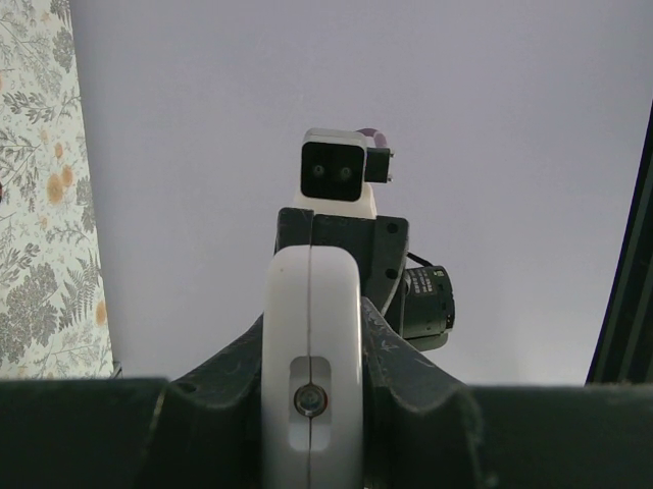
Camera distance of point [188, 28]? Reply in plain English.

It's 66.6 centimeters away.

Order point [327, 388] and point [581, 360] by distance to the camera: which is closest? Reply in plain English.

Point [327, 388] sits closer.

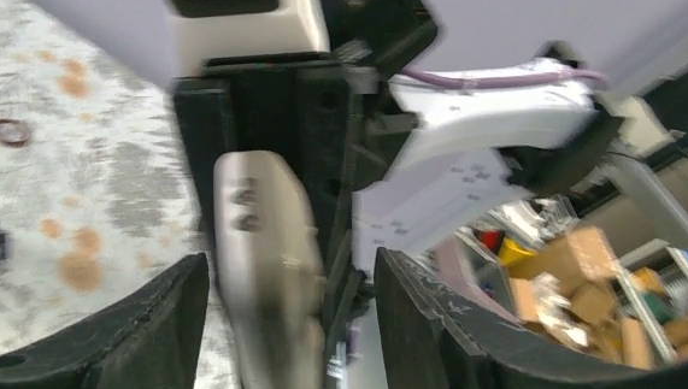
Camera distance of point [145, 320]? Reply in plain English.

It's 8.8 centimeters away.

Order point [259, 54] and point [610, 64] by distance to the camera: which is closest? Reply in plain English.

Point [259, 54] sits closer.

